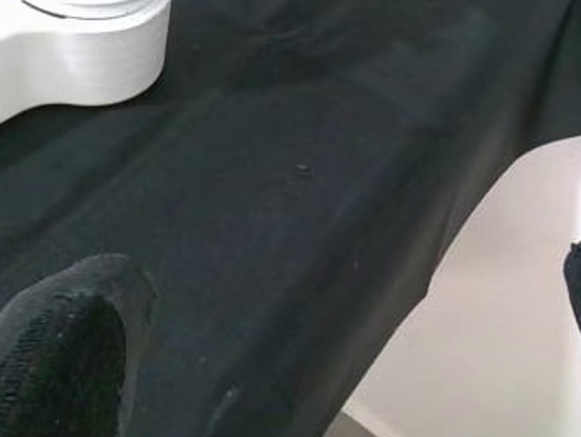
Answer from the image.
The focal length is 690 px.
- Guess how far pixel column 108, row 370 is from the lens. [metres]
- Approximately 0.083 m
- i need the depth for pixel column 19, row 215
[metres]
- Approximately 0.243 m
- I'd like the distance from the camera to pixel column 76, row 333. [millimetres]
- Approximately 78 mm
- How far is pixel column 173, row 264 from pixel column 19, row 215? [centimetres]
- Approximately 5.6 cm
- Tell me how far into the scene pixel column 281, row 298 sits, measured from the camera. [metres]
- Approximately 0.250 m
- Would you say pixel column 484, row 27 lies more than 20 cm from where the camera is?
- Yes
